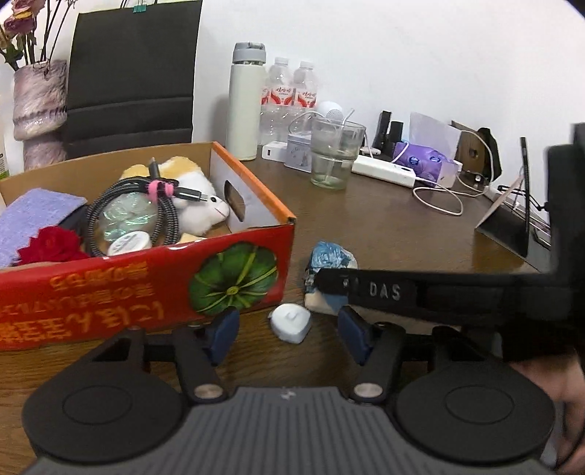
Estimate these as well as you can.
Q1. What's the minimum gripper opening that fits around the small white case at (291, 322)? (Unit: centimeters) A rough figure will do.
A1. 3 cm

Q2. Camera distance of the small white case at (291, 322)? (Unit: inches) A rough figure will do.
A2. 7 in

